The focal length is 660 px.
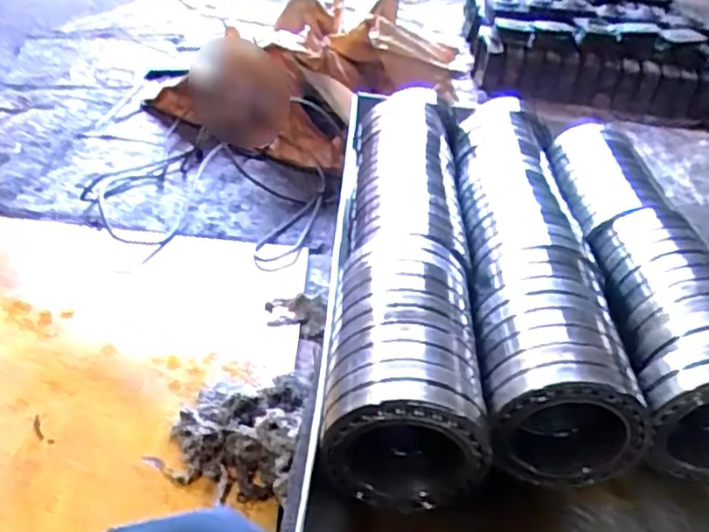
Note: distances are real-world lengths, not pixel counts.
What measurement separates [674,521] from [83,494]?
0.832 metres

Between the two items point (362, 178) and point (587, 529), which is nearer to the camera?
point (587, 529)

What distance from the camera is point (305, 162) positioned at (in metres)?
2.022

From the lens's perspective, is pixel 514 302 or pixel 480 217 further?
pixel 480 217

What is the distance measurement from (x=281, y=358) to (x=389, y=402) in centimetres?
57.1

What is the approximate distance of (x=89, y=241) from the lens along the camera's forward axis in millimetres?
1587

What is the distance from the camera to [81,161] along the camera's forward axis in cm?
202.0

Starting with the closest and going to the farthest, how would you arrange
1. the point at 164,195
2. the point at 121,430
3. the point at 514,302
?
the point at 514,302 < the point at 121,430 < the point at 164,195

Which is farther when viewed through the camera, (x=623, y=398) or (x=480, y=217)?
(x=480, y=217)

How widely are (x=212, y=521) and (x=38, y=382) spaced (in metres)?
0.840

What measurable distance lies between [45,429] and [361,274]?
57.2 cm

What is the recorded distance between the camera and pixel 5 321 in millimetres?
1351

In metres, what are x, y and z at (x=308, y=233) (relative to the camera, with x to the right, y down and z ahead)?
(-0.111, -0.079, 1.587)

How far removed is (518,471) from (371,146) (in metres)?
0.748

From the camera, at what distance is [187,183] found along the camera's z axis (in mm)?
1903

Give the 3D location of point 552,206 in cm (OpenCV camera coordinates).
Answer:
(34.7, -10.5, 117.5)

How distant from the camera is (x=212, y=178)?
1.911m

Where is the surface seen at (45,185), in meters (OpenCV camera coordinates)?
(-0.889, -0.230, 1.876)

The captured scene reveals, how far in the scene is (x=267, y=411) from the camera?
3.320 ft

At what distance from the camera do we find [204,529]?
0.442 meters

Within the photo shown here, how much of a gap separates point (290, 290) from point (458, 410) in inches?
25.28

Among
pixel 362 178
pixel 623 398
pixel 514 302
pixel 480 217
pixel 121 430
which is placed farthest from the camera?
pixel 362 178

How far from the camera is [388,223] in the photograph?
1092 mm
